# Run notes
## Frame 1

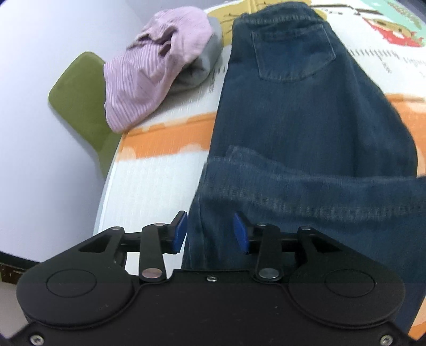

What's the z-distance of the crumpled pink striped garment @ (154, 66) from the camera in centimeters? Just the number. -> 30.4
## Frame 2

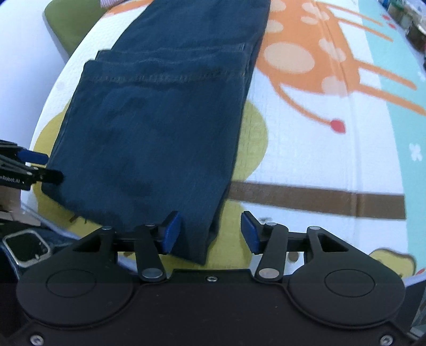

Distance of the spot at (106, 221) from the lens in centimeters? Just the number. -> 17.4
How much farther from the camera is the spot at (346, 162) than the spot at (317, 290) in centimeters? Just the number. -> 12.5
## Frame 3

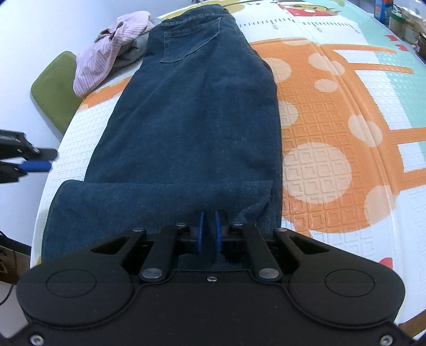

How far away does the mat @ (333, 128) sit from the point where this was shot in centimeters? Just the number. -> 19.9
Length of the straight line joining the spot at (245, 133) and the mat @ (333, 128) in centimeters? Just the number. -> 10.6
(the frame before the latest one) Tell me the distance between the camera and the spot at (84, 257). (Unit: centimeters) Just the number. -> 5.6
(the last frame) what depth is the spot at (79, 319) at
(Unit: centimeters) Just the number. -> 3.0
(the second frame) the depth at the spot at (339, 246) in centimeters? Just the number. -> 6.7
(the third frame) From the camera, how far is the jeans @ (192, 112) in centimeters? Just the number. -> 24.4
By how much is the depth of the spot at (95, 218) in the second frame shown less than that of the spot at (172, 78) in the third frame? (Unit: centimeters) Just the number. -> 11.3
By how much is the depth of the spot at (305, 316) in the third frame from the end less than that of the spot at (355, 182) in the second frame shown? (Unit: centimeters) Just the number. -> 12.8
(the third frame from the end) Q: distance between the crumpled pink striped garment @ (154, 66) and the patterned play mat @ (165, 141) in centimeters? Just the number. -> 13.7
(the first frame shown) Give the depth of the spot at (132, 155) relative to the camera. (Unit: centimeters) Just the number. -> 35.6
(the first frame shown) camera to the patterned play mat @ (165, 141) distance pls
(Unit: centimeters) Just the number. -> 33.4
